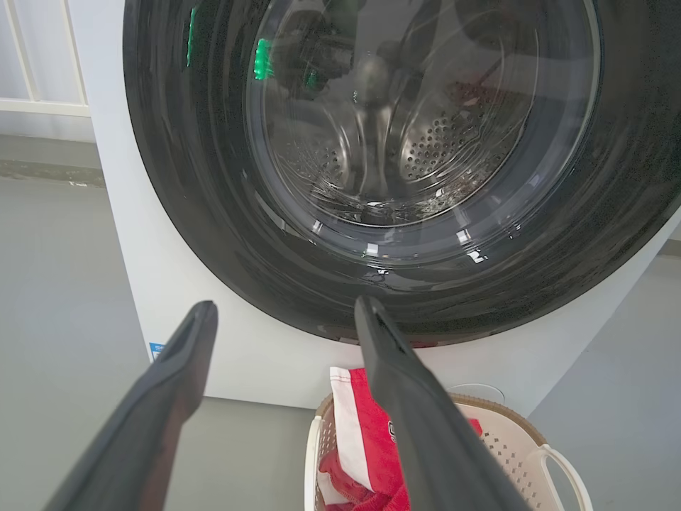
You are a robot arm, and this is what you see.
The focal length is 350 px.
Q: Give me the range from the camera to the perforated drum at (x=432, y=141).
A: 33.9 cm.
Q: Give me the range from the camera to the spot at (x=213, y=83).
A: 25.5 cm.
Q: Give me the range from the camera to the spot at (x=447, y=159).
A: 34.9 cm.
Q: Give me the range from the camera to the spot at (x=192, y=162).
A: 27.6 cm.
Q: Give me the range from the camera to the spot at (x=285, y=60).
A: 27.7 cm.
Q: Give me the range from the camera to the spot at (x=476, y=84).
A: 30.6 cm.
